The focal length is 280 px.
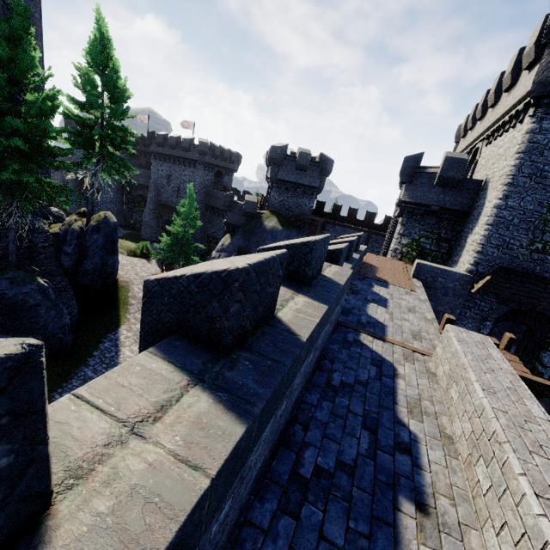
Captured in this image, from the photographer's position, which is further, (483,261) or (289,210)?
(289,210)

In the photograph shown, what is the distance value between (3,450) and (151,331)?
219 cm

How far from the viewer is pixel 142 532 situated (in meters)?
1.40

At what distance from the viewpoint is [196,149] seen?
4128 cm

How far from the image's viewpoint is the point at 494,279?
48.0 feet

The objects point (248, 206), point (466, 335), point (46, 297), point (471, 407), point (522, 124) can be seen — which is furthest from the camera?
point (248, 206)

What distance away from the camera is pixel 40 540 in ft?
4.25

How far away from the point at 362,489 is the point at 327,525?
74 centimetres

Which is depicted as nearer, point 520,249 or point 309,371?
point 309,371

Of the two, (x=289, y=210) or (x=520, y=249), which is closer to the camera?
(x=520, y=249)

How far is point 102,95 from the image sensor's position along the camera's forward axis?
17.7 m

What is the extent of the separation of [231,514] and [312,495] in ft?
4.44

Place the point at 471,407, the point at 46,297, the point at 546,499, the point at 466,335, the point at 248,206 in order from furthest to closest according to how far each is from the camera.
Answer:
the point at 248,206 → the point at 46,297 → the point at 466,335 → the point at 471,407 → the point at 546,499

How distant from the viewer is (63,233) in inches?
775

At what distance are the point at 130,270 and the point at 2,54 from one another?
18.8 metres

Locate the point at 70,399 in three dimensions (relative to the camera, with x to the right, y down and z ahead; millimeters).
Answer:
(-1518, 923, 2045)

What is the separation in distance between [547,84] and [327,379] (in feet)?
55.4

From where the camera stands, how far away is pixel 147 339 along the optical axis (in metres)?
3.33

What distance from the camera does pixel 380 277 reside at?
1484 centimetres

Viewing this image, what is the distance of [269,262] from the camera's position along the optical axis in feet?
10.7

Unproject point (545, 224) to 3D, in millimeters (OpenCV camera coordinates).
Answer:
(13475, -2507, 13711)

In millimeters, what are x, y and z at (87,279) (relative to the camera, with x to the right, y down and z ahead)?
(-14894, 375, 21812)

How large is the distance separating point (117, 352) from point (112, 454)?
841 inches
